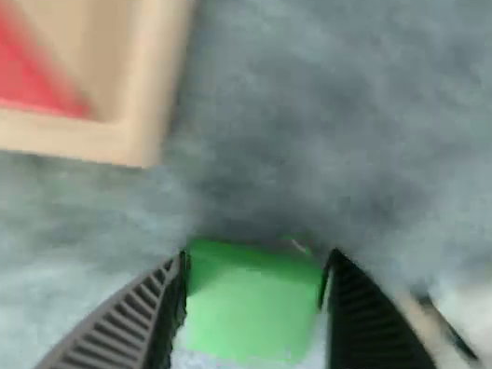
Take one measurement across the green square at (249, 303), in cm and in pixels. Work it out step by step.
True size ≈ 3.7 cm
Opposite edges: (187, 298), (318, 310)
Apparent size = sqrt((318 - 187)^2 + (310 - 298)^2) = 132 px
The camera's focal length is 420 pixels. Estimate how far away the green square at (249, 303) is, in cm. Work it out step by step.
Depth = focal length * true size / apparent size = 420 * 3.7 / 132 = 11.8 cm
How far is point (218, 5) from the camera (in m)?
0.092
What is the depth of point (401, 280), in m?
0.137
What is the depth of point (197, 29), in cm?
9.3
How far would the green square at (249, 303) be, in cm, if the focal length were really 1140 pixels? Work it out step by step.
Depth = focal length * true size / apparent size = 1140 * 3.7 / 132 = 32.0 cm
